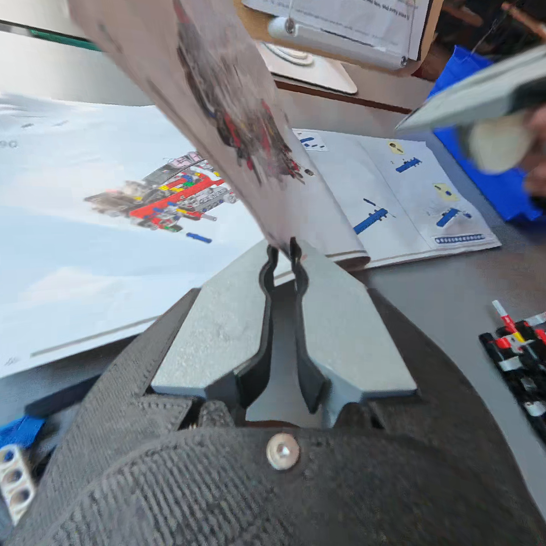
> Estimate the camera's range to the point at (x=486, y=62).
42.2 centimetres
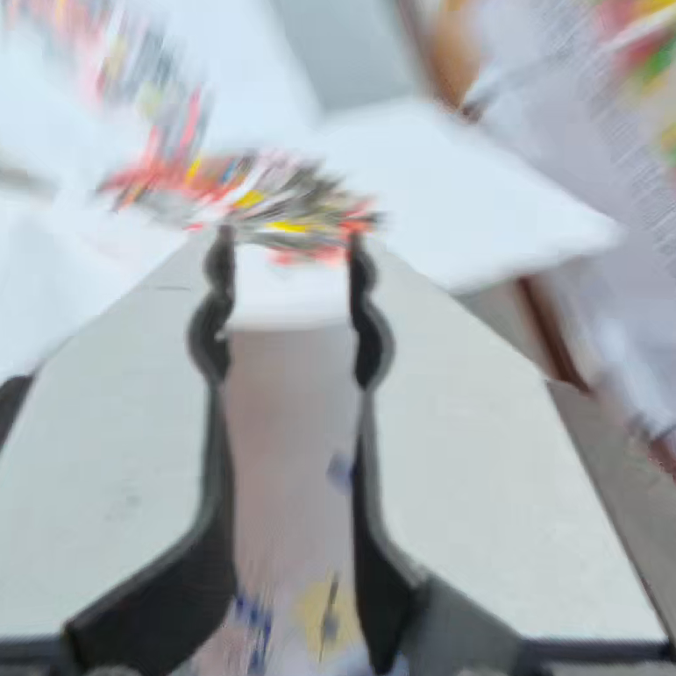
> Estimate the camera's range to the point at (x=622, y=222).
36.5 centimetres
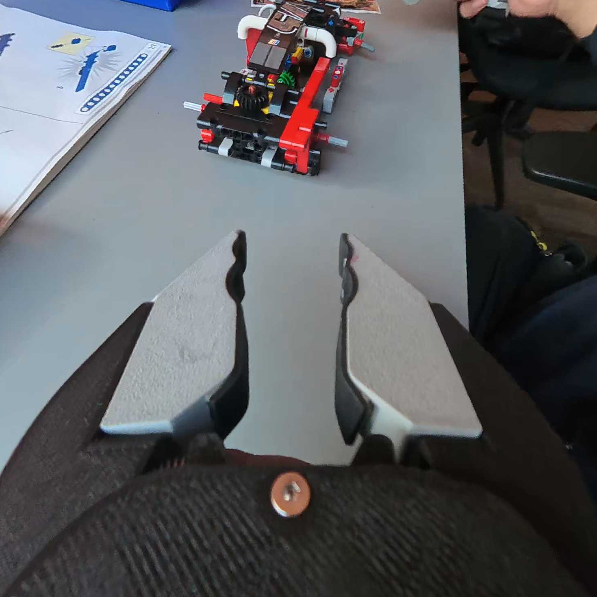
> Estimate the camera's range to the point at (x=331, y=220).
22.8 centimetres
